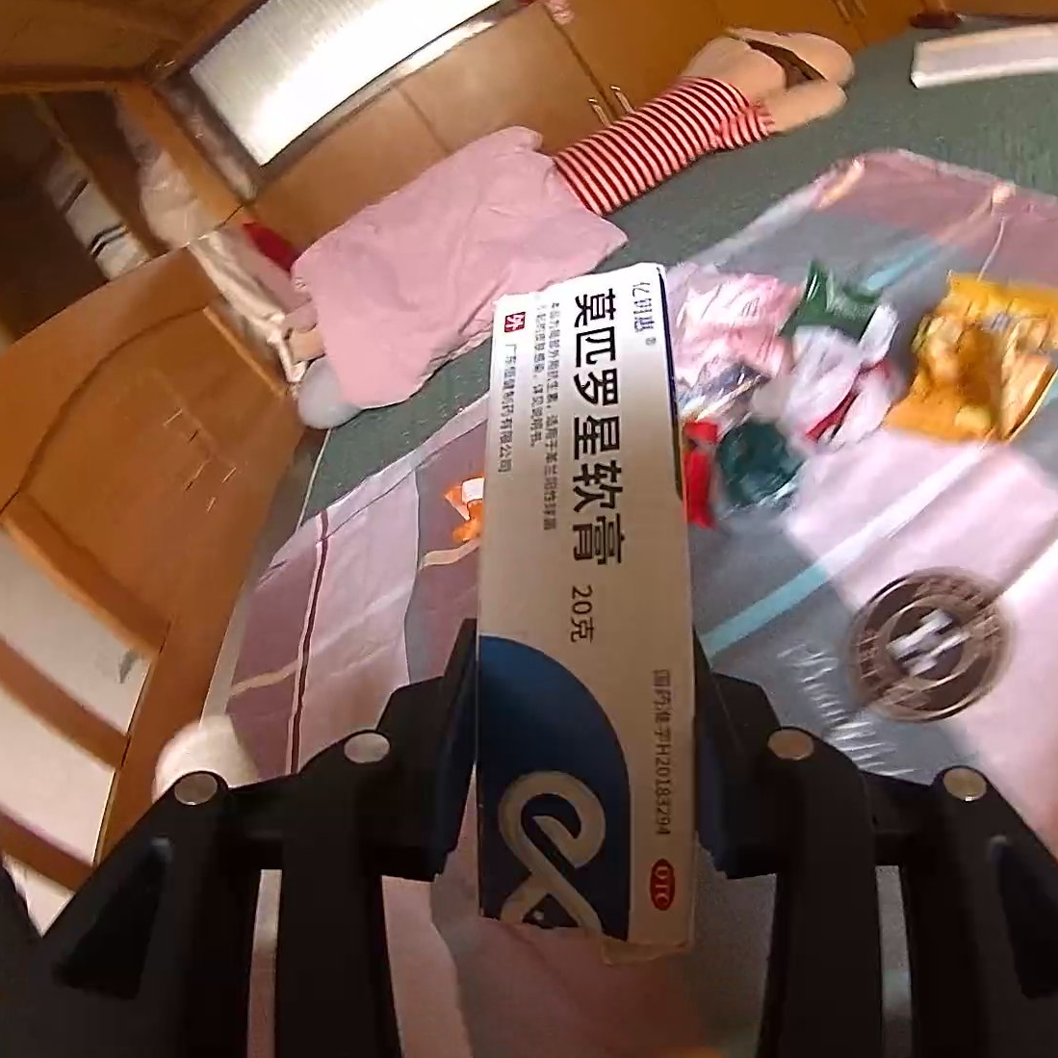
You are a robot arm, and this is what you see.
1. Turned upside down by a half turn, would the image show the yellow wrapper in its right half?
no
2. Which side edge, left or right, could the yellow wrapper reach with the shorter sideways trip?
right
